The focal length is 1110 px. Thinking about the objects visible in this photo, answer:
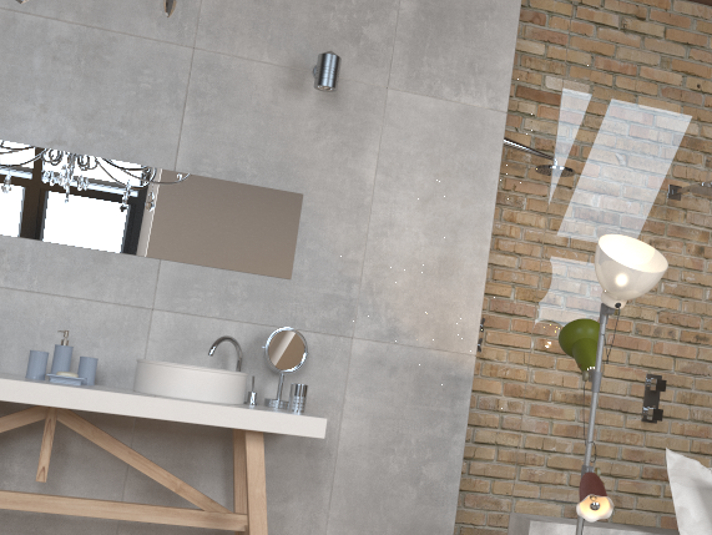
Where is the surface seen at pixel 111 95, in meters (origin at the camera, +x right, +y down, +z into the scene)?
(-1.02, -0.72, 4.68)

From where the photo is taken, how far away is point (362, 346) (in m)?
4.86

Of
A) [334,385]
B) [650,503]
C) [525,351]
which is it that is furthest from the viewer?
[525,351]

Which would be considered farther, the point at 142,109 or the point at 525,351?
the point at 525,351

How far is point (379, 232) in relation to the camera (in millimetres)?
4910

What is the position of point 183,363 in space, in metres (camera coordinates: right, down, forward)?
(-0.72, 0.40, 4.68)

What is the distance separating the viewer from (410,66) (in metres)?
4.99

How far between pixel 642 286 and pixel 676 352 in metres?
0.79

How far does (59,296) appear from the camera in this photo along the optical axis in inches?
181

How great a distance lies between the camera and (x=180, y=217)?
471 centimetres

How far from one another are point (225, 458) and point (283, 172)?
1247mm

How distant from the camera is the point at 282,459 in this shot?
4751 mm

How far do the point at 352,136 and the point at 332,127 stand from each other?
10 cm

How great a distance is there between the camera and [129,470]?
15.1 feet

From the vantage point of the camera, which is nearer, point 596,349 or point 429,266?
point 596,349

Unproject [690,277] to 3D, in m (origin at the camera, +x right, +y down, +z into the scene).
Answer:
(1.39, 0.04, 4.55)

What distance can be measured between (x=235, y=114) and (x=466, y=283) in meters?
1.27

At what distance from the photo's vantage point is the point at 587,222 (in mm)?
4457

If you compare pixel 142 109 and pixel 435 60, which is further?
pixel 435 60

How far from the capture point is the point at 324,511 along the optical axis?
4.78 m

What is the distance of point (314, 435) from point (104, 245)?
48.2 inches

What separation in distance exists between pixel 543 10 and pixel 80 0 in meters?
2.32

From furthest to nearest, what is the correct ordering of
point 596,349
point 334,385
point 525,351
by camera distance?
point 525,351 > point 334,385 > point 596,349
